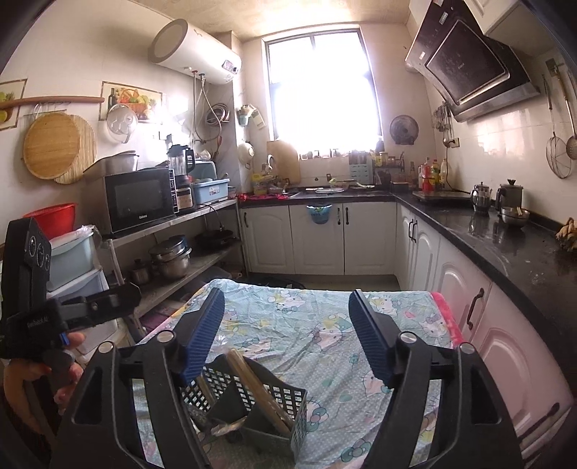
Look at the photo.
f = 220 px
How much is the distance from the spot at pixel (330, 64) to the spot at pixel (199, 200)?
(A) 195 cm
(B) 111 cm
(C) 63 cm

A

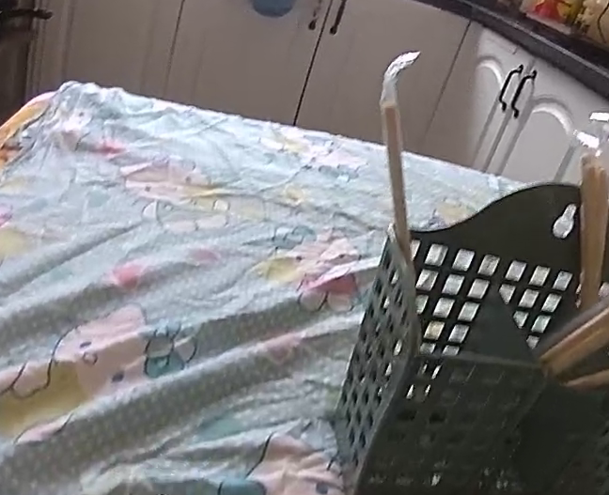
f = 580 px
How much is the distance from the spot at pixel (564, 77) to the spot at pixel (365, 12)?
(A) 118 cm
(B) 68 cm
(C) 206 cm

B

